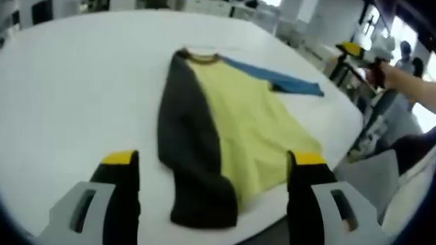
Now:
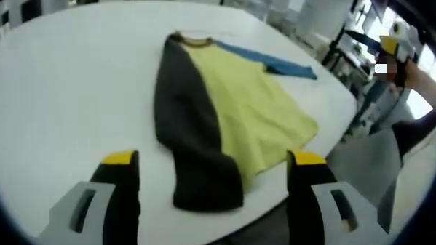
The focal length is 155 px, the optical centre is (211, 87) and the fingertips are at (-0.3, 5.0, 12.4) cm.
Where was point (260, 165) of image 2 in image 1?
[256, 188]
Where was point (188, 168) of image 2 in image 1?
[187, 188]
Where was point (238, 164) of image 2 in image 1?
[235, 188]
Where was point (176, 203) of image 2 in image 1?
[173, 219]
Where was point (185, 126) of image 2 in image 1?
[187, 148]
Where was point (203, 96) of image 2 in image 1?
[206, 117]
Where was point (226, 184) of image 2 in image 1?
[222, 205]
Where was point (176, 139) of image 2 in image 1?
[177, 161]
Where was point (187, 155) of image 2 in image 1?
[187, 178]
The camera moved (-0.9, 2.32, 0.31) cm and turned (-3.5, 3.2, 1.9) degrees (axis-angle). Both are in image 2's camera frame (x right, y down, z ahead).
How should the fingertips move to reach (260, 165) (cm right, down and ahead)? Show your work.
Same point in image 1: (256, 188)
Lens distortion: too large to triangulate
Depth ≈ 17.0 cm
Right of the camera ≈ 6.1 cm
Down from the camera ≈ 9.8 cm
Offset = (right, down, depth) − fingertips = (6.1, 9.8, 17.0) − (-0.3, 5.0, 12.4) = (6.4, 4.8, 4.6) cm
Is that point where the fingertips would close? no
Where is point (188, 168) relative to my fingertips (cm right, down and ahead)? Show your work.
Same point in image 1: (187, 188)
Lens distortion: too large to triangulate
Depth ≈ 18.6 cm
Right of the camera ≈ -3.1 cm
Down from the camera ≈ 10.8 cm
Offset = (right, down, depth) − fingertips = (-3.1, 10.8, 18.6) − (-0.3, 5.0, 12.4) = (-2.8, 5.8, 6.2) cm
Is that point where the fingertips would close? no
